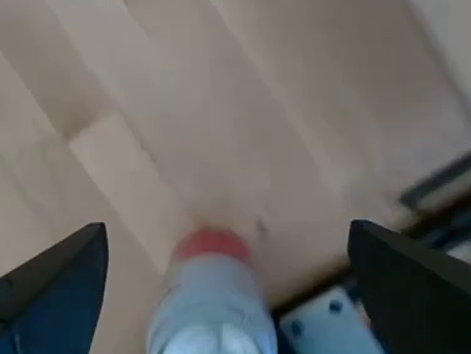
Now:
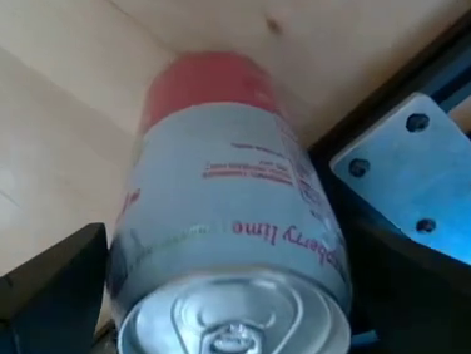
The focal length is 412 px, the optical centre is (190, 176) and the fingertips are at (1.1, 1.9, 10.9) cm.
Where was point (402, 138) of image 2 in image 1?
[325, 316]
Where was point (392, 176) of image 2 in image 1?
[317, 341]
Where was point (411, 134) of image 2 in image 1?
[331, 315]
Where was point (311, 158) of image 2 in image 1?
[271, 313]
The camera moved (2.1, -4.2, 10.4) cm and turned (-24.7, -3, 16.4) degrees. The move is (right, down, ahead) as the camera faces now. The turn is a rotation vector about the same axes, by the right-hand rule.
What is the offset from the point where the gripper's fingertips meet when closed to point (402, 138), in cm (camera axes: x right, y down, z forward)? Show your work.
In image 1: (325, 316)
Lens distortion: small
Corrected for the turn = (325, 316) rotated by (24.7, 3, -16.4) degrees = (354, 90)
Disparity in x = 354 - 402 = -48 px
Pixels from centre = 354 - 190 = 164 px
Depth = (focal length * move right - pixels from centre * move ahead) / disparity = (412 * 2.1 - 164 * 10.4) / (-48) = (865.2 - 1705.6) / (-48) = -840.4 / (-48) = 17.5 cm
Right of the camera = (x - centre x) * depth / focal length = (402 - 190) * 17.5 / 412 = 9.0 cm
Down from the camera = (y - centre y) * depth / focal length = (138 - 176) * 17.5 / 412 = -1.6 cm
Offset = (right, down, depth) - fingertips = (9.0, -1.6, 17.5) - (1.1, 1.9, 10.9) = (7.9, -3.5, 6.6) cm
Would the fingertips close on that exact spot? no
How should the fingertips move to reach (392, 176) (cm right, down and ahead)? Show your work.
In image 1: (317, 341)
Lens distortion: small
Corrected for the turn = (317, 341) rotated by (24.7, 3, -16.4) degrees = (349, 116)
Disparity in y = 116 - 176 = -60 px
Pixels from centre = 116 - 176 = -60 px
Depth = (focal length * move down - pixels from centre * move ahead) / disparity = (412 * (-4.2) - (-60) * 10.4) / (-60) = (-1730.4 - (-624)) / (-60) = -1106.4 / (-60) = 18.4 cm
Right of the camera = (x - centre x) * depth / focal length = (392 - 190) * 18.4 / 412 = 9.0 cm
Down from the camera = (y - centre y) * depth / focal length = (176 - 176) * 18.4 / 412 = 0.0 cm
Offset = (right, down, depth) - fingertips = (9.0, 0.0, 18.4) - (1.1, 1.9, 10.9) = (7.9, -1.9, 7.5) cm
Would the fingertips close on that exact spot? no
